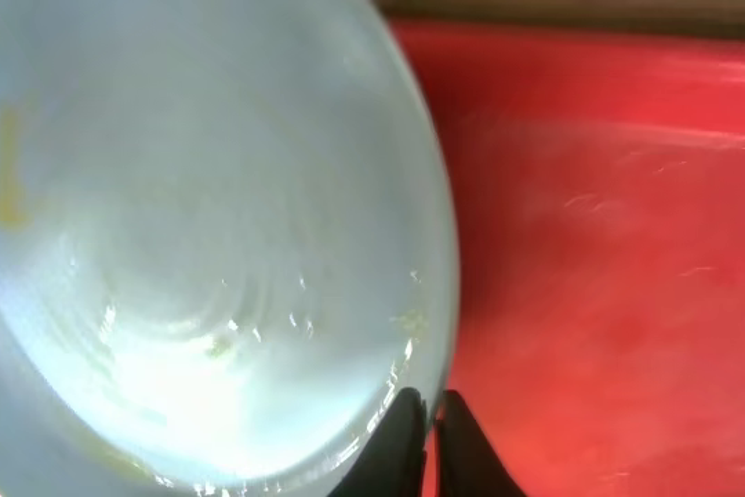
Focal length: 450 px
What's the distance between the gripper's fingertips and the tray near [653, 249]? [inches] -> About 2.8 in.
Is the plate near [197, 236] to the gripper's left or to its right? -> The answer is left.
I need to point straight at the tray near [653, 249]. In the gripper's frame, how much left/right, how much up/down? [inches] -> You'd move 2.3 in right and 0.9 in up.
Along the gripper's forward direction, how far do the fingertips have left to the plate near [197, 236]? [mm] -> The plate near [197, 236] is 50 mm ahead.
